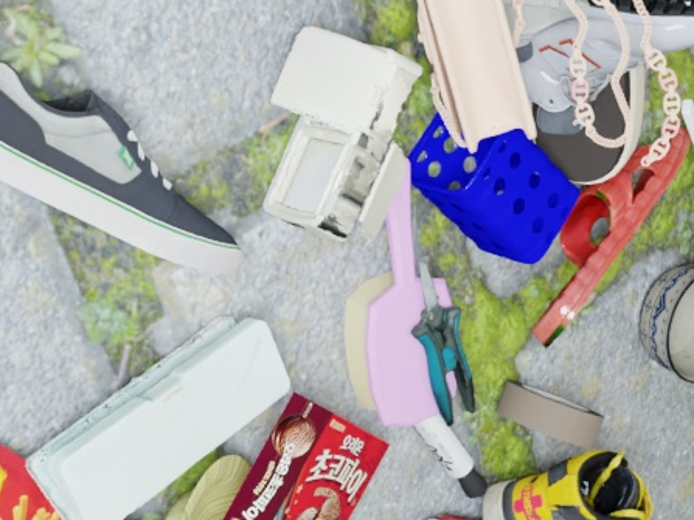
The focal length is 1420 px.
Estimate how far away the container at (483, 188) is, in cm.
116.3
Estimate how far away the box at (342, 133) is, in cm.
100.4
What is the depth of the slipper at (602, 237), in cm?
124.5
